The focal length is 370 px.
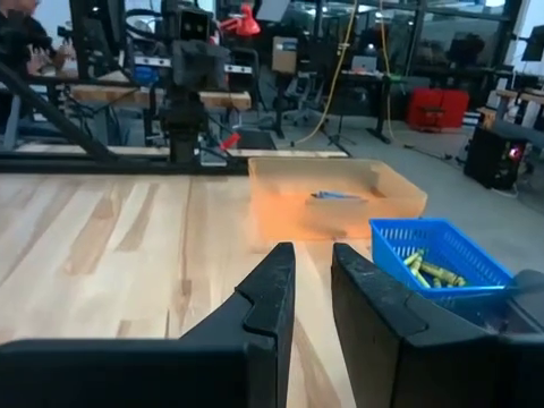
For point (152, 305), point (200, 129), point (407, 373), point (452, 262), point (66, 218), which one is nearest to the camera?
point (407, 373)

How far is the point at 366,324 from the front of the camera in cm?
7.6

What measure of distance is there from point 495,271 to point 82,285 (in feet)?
1.472

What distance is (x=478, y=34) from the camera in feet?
16.066

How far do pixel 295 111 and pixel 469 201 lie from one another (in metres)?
2.305

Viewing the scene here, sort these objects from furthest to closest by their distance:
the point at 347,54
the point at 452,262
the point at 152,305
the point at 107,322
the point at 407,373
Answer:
1. the point at 347,54
2. the point at 452,262
3. the point at 152,305
4. the point at 107,322
5. the point at 407,373

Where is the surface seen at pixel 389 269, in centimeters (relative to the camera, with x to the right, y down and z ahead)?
(13.5, 7.5, 42.3)

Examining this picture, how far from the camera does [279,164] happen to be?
2.188 ft

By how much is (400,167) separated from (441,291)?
11.488 ft

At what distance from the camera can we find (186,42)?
0.522 metres

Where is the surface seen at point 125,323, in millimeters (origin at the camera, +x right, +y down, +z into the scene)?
(-141, 115, 360)

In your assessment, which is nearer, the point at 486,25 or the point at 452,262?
the point at 452,262

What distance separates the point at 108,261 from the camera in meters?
0.452

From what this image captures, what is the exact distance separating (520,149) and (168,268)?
134.87 inches

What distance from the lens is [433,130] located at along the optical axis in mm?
5090

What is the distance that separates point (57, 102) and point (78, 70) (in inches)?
6.93

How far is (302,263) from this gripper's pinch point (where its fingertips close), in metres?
0.372

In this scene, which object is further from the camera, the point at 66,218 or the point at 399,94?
the point at 399,94

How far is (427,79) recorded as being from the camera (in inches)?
199.14

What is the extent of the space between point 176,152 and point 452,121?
5.231 meters

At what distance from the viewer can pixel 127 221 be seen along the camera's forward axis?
54.9 centimetres

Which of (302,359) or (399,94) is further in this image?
(399,94)

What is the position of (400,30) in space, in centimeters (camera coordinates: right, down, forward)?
(169.2, -228.7, 477.1)

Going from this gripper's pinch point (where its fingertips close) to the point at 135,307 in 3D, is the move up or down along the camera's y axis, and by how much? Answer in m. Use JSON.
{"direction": "down", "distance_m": 0.088}

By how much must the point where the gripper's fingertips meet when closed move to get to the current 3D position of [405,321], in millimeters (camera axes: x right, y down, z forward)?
(9, 2, -45)

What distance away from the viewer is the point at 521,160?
10.024 feet

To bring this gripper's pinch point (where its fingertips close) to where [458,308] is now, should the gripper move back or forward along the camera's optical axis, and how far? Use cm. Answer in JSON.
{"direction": "forward", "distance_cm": 24.2}
